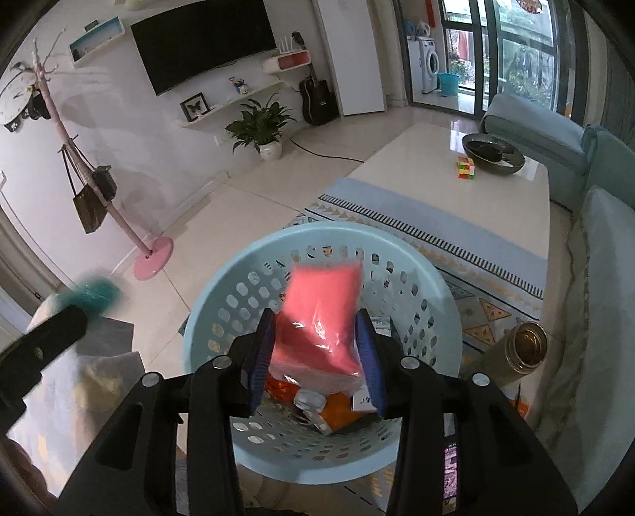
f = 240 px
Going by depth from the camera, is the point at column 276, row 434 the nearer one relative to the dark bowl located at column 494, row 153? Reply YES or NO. YES
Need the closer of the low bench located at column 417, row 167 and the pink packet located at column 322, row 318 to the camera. the pink packet
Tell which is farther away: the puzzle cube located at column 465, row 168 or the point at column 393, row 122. the point at column 393, row 122
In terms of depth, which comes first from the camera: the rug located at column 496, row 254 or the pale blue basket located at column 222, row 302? the pale blue basket
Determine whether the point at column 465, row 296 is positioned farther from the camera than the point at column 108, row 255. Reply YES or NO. NO
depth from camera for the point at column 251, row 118 approx. 153.2 cm
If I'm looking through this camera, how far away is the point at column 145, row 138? approx. 119.2 cm
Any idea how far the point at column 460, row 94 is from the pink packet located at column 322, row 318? approx. 384.2 cm
